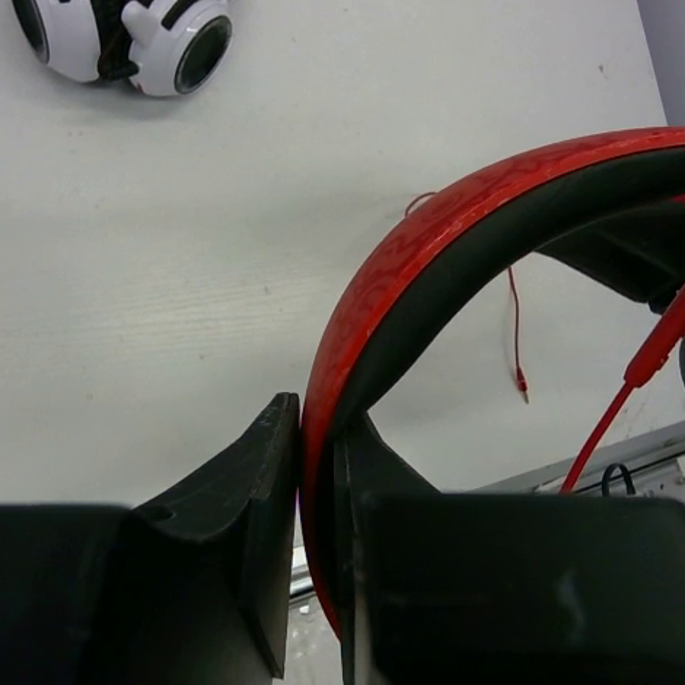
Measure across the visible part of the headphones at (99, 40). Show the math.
Physical span ≈ 13.9 cm
Edges: (28, 40), (229, 40)
Apparent span = 229 − 28 = 201 px
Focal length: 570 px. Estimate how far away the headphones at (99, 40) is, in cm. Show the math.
Depth = focal length × physical span / apparent span = 570 × 13.9 / 201 = 39.4 cm
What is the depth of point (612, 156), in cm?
10.5
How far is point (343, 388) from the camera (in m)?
0.109
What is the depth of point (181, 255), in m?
0.448
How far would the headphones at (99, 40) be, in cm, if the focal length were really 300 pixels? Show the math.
Depth = focal length × physical span / apparent span = 300 × 13.9 / 201 = 20.7 cm
